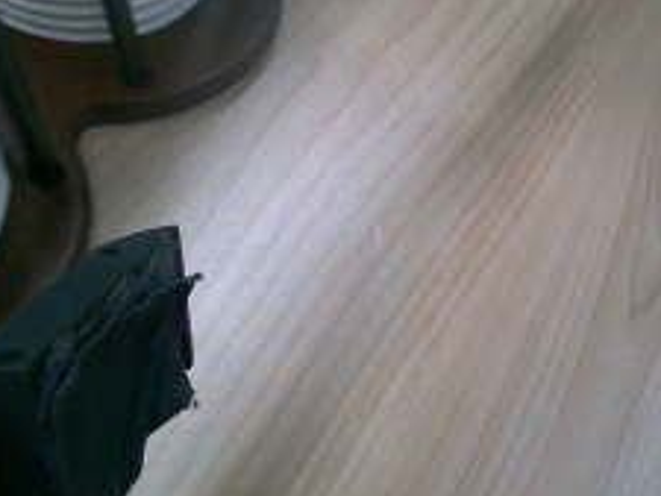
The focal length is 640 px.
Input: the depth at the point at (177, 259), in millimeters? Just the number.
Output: 96
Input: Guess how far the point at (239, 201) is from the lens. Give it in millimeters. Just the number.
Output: 186
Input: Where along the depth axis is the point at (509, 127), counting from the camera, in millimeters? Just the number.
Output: 211
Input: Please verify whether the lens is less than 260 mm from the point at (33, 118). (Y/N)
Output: Y
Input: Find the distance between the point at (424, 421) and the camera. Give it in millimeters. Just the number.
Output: 165
